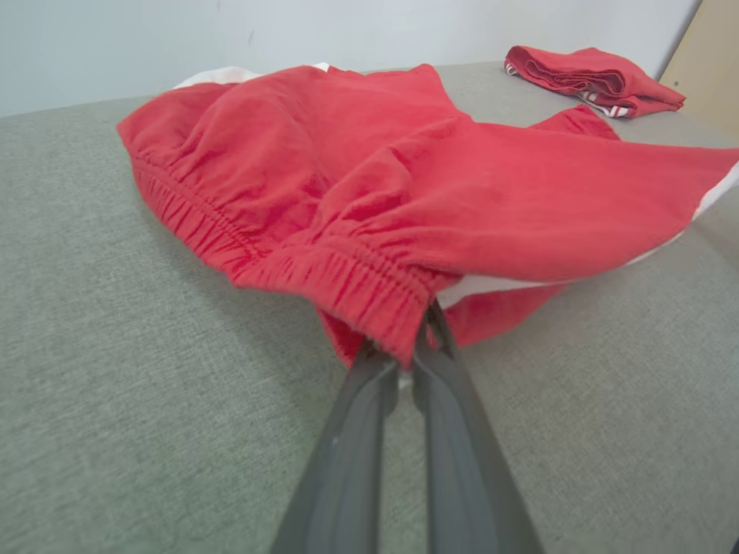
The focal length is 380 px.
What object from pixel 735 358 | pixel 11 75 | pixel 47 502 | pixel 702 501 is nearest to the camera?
pixel 47 502

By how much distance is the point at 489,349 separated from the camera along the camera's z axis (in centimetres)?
16.9

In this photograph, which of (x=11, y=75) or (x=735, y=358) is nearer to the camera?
(x=735, y=358)

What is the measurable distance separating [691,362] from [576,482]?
0.111m

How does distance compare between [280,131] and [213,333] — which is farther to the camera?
[280,131]

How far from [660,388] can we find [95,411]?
24.3 cm

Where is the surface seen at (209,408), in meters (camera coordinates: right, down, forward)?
(-0.057, 0.047, 0.136)

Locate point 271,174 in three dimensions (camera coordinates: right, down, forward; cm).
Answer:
(-4.3, -4.6, 17.2)

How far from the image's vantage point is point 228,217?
162mm

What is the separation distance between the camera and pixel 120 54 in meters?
0.426

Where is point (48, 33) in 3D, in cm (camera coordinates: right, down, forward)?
(-32.1, -24.4, 38.4)

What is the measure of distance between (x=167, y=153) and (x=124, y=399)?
10.9cm

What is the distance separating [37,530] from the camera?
10.7cm

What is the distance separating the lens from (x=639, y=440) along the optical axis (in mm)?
151

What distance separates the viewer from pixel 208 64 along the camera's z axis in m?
0.479

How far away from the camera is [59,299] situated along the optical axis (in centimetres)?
15.7

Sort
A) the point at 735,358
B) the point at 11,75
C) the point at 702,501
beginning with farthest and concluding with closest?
1. the point at 11,75
2. the point at 735,358
3. the point at 702,501

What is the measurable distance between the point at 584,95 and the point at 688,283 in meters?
0.271

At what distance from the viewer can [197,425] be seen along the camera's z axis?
0.131 metres

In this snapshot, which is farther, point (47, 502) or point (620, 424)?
point (620, 424)

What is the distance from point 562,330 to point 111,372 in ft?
0.650

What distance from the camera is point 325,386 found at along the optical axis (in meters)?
0.146

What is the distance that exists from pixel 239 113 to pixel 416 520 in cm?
18.9
